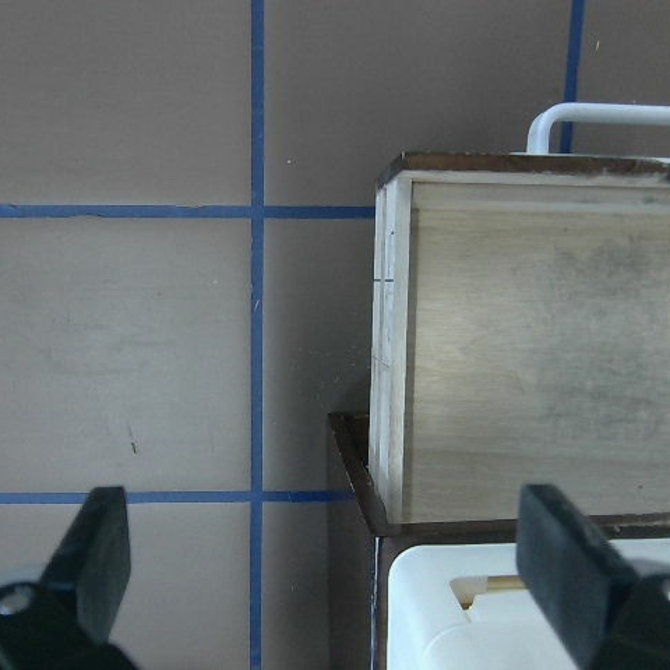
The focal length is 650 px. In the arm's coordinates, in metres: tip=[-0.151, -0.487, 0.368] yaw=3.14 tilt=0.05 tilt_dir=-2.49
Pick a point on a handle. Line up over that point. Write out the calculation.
Handle: pixel (595, 112)
Going straight down, the gripper lands at: (281, 302)
Gap right in the image ≈ 0.173 m
Gap up in the image ≈ 0.121 m
Image right, in the arm's axes = (cos(yaw), sin(yaw)) = (cos(3.14), sin(3.14)) = (-1.000, 0.002)
Image up, in the arm's axes = (-sin(yaw), cos(yaw)) = (-0.002, -1.000)
Move = gap right · image right + gap up · image up = 0.173 · (-1.000, 0.002) + 0.121 · (-0.002, -1.000) = (-0.173, -0.121) m
Goal = tip + move = (-0.151, -0.487) + (-0.173, -0.121) = (-0.324, -0.608) m
Distance to move = √((-0.173)² + (-0.121)²) = 0.211 m
Already lined up (within 0.02 m)? 0.211 ≥ 0.02, so no
